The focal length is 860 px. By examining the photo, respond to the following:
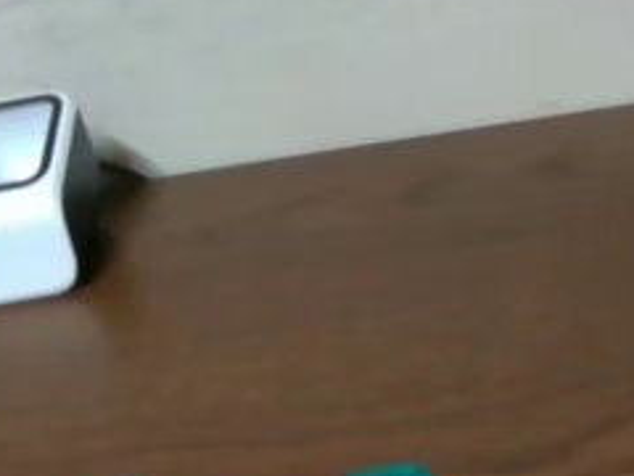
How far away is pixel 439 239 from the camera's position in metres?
0.477

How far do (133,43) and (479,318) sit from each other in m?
0.314

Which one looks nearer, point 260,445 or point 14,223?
point 260,445

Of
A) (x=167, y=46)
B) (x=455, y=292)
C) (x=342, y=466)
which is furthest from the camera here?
(x=167, y=46)

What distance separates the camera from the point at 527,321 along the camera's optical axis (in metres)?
0.396

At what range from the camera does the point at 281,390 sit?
39.2cm

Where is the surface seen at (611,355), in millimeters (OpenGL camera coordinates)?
(128, -51, -362)

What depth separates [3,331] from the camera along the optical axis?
1.604 feet

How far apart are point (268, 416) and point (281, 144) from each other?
0.900 ft

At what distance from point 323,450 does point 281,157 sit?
11.93 inches

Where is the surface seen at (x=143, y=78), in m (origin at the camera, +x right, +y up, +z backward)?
(-0.116, 0.108, -0.596)

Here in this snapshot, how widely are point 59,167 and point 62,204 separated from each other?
0.025 metres

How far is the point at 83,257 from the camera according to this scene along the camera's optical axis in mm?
516

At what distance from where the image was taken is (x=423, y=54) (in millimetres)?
571

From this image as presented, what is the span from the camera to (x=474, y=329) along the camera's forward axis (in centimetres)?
40.0

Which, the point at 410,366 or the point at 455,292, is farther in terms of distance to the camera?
the point at 455,292

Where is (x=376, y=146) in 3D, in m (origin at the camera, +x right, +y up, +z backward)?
(0.043, 0.063, -0.601)

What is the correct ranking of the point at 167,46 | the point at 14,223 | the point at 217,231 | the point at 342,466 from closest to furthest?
the point at 342,466, the point at 14,223, the point at 217,231, the point at 167,46

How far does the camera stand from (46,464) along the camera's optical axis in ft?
1.254

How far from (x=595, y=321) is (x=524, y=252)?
0.073 metres

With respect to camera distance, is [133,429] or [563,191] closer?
[133,429]

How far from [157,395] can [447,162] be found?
0.829 feet

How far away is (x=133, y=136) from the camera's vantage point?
2.026 feet
